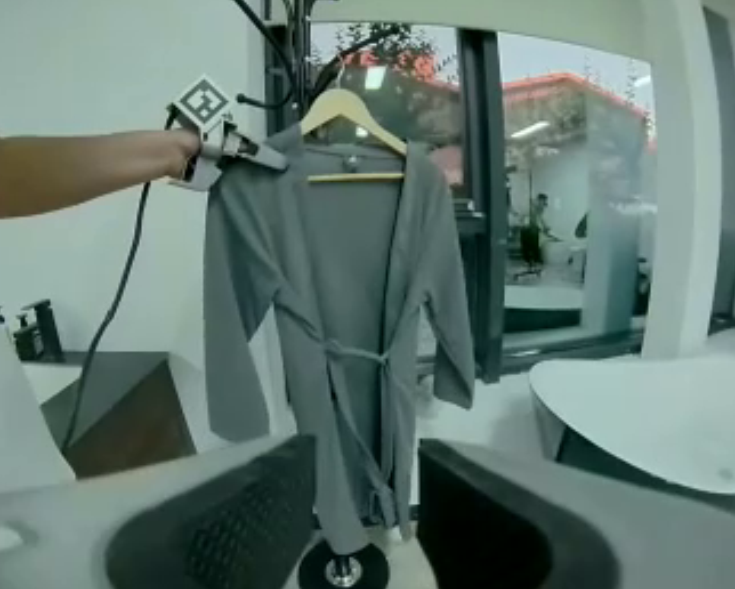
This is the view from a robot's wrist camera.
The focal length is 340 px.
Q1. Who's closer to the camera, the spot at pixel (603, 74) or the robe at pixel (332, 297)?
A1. The nearer one is the robe at pixel (332, 297).

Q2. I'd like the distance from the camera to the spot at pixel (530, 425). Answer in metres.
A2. I'd estimate 1.080 m.

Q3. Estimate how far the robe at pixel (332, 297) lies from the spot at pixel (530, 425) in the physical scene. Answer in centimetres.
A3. The distance is about 88.1 cm.

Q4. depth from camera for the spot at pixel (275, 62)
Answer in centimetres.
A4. 91.6 cm from the camera.

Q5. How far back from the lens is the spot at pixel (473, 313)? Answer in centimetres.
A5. 136.3 cm.

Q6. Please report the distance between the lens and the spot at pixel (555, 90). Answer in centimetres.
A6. Roughly 112.1 cm.

